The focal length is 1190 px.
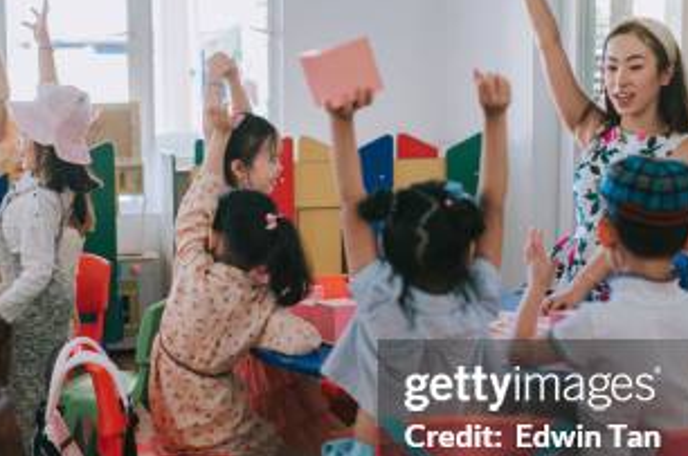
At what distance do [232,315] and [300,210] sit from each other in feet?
9.79

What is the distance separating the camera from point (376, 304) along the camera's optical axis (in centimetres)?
251

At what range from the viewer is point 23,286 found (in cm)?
341

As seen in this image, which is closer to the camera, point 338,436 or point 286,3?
point 338,436

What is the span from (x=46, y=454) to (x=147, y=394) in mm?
388

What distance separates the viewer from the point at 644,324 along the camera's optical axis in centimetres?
237

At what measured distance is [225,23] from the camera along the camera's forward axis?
272 inches

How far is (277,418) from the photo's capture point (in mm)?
3229

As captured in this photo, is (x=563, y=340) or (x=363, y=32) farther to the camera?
(x=363, y=32)

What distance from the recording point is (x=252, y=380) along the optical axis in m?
3.26

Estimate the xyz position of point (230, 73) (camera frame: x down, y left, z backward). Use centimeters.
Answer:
(-42, 31, -327)

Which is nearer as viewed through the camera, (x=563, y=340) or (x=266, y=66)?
(x=563, y=340)

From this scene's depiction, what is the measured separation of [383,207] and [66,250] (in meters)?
1.49

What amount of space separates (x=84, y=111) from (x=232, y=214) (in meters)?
0.90

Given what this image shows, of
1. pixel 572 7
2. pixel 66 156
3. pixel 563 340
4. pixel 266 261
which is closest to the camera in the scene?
pixel 563 340

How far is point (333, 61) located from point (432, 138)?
4.80 meters

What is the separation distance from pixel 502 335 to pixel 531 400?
20 centimetres

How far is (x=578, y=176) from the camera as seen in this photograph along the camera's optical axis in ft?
10.7

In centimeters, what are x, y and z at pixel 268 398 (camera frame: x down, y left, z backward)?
(47, 21, -325)

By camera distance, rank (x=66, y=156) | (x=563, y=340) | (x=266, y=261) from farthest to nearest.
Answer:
(x=66, y=156) > (x=266, y=261) > (x=563, y=340)

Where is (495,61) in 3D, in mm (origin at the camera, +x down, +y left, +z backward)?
(-871, -790, -6357)

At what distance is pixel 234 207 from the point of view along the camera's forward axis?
9.58 feet

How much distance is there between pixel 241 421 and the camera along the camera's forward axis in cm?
303
